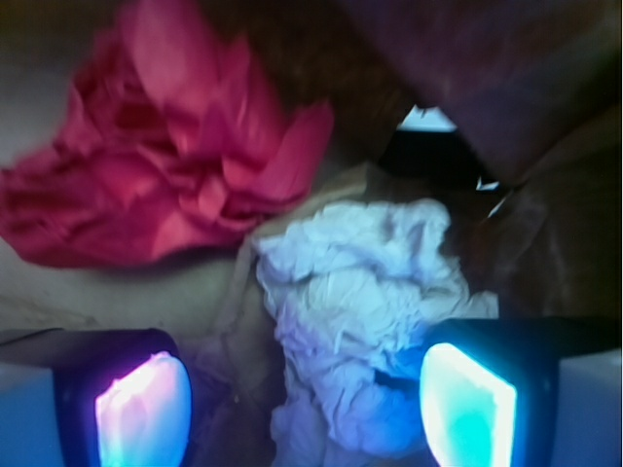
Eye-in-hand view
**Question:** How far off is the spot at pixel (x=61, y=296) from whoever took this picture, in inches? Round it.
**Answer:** around 3 in

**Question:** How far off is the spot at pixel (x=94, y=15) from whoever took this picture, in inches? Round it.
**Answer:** around 3 in

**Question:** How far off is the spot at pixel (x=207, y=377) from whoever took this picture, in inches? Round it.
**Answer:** around 3 in

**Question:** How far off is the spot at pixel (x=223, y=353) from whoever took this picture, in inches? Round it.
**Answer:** around 3 in

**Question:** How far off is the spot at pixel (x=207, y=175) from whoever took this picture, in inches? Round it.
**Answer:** around 2 in

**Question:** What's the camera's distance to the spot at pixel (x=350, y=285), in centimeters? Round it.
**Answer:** around 6 cm

